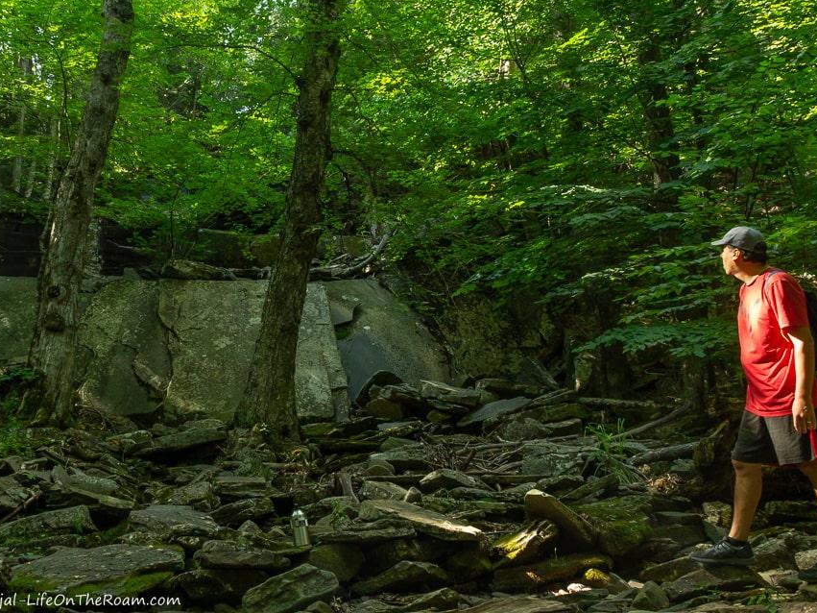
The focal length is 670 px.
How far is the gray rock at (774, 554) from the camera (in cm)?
377.6
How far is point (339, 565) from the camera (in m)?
4.051
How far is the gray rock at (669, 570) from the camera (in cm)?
392.2
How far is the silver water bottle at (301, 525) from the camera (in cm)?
429.7
